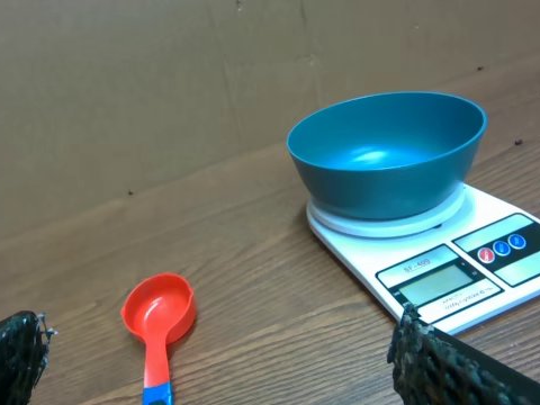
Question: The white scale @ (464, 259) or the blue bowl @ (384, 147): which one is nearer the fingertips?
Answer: the white scale

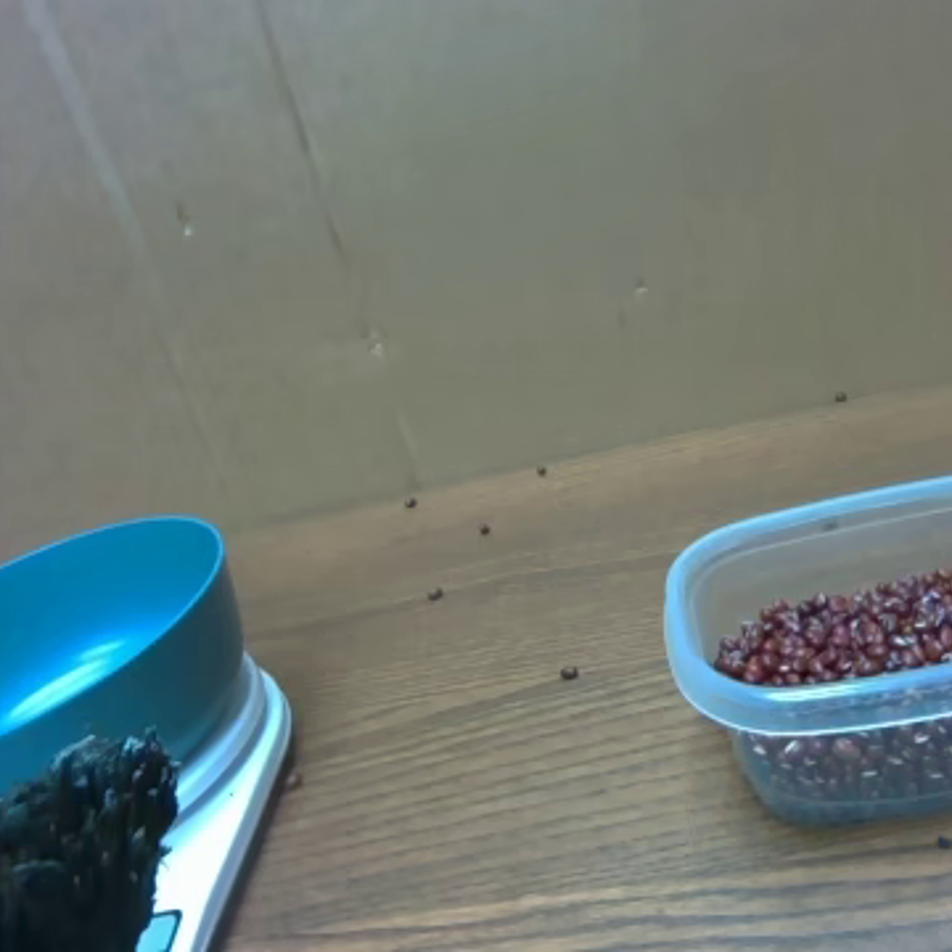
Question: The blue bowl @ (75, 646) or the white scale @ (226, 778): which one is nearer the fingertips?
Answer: the white scale

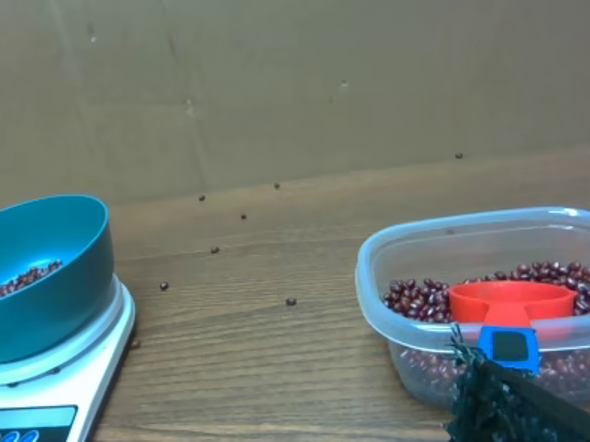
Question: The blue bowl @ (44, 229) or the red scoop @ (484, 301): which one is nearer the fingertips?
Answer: the red scoop

